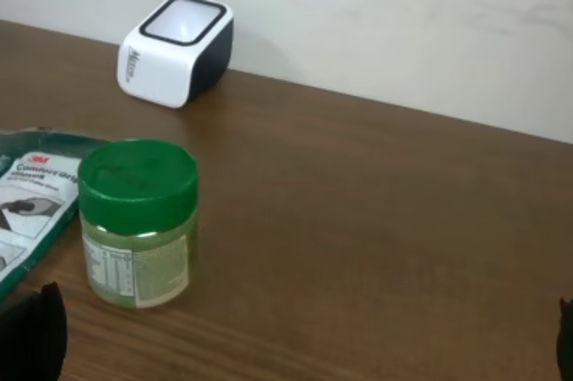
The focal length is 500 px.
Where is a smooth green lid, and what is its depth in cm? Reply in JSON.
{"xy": [138, 172], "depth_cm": 28.1}
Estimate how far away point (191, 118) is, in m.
0.523
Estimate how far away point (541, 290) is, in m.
0.365
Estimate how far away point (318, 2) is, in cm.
58.4
